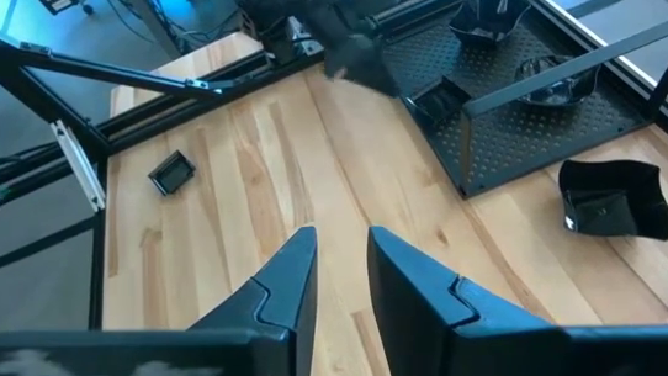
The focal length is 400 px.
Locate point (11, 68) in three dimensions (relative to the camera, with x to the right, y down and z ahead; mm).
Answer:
(-436, -161, 510)

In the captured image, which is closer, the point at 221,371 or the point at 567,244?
the point at 221,371

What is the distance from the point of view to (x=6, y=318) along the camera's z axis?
1603 millimetres

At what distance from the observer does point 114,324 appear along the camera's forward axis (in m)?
0.509

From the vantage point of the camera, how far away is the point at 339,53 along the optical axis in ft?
1.472

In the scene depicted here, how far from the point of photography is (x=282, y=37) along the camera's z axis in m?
0.631

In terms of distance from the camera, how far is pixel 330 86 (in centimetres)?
63.7

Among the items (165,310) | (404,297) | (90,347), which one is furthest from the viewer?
(165,310)

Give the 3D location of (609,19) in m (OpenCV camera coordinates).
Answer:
(1.112, -0.684, 1.658)

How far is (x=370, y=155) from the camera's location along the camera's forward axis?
55.0 cm

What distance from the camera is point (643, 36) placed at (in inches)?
14.01

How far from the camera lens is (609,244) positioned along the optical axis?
0.421 m

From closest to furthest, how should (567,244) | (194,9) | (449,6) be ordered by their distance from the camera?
(567,244) < (449,6) < (194,9)

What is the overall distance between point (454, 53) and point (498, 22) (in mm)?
76

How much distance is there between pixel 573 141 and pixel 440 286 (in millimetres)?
494

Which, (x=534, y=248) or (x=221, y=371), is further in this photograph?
(x=534, y=248)

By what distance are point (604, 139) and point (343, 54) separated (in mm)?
317

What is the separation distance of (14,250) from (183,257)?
5.979 feet

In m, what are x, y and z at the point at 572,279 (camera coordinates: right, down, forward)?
(0.237, 0.091, 0.413)

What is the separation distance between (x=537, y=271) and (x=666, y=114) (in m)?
0.235

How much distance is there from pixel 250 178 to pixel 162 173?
14.7 centimetres

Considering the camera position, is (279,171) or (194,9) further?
(194,9)

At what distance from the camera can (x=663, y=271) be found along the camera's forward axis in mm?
398
